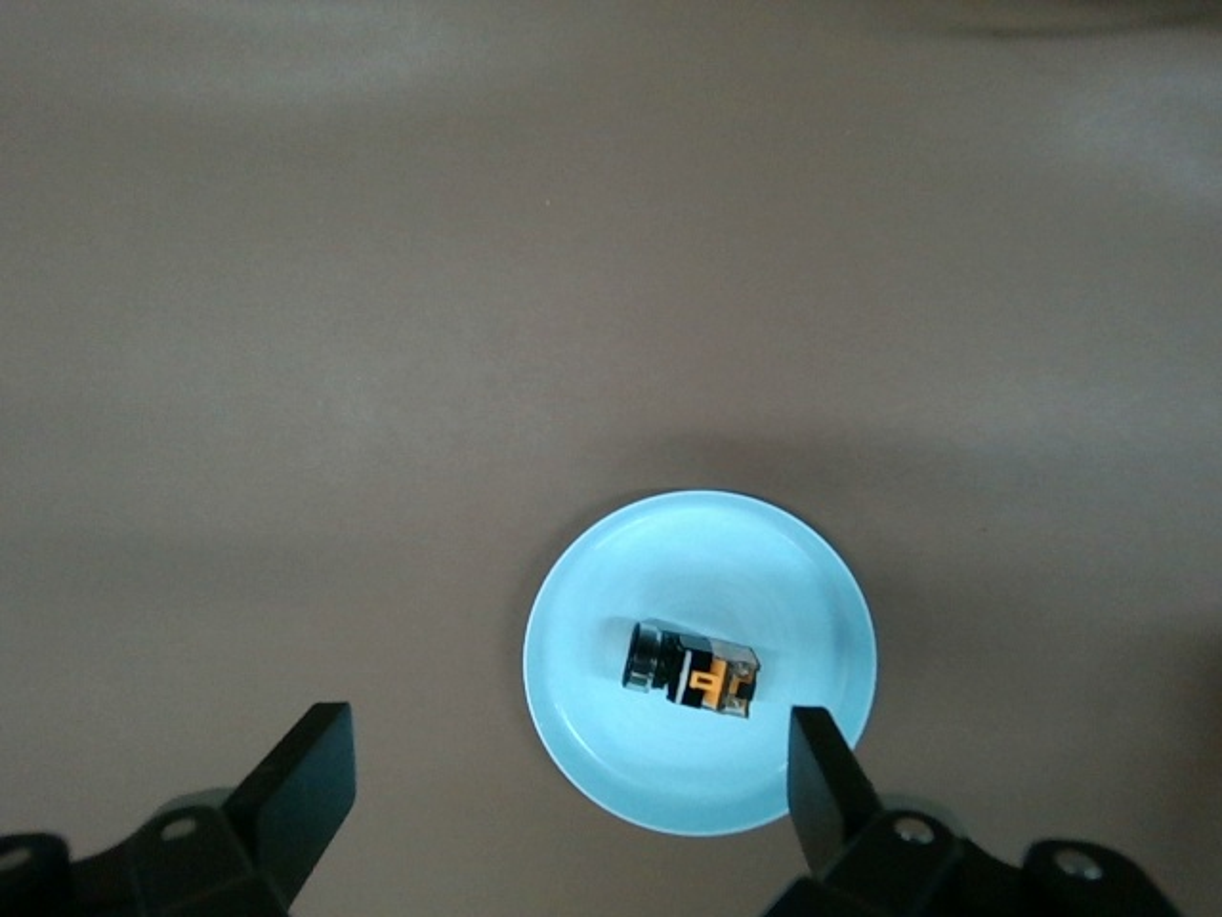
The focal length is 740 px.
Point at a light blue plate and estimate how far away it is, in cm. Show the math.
Position in the image: (707, 562)
Opposite edges: (575, 784), (818, 535)
Size in pixels = √((818 − 575)² + (784 − 535)²) = 348 px
Actual size ≈ 18.5 cm
Distance from the camera = focal length × actual size ÷ size in pixels = 740 × 18.5 ÷ 348 = 39.3 cm
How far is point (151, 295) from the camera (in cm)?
40.3
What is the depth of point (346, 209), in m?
0.398
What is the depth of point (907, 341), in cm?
39.7
